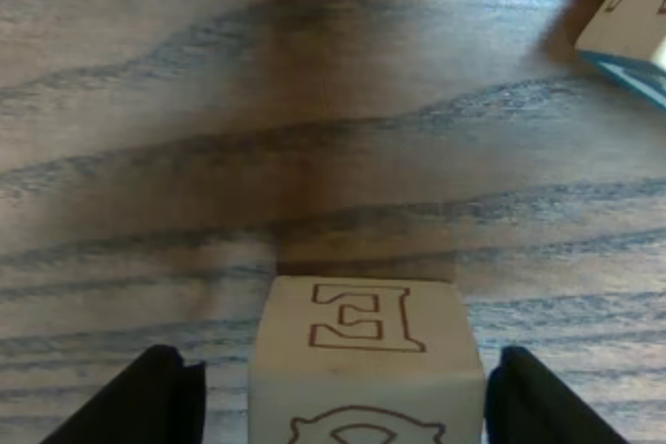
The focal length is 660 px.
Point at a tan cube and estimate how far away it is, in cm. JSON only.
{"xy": [368, 384], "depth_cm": 8.3}
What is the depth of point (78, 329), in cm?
11.8
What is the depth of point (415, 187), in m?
0.11
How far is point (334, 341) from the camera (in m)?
0.09
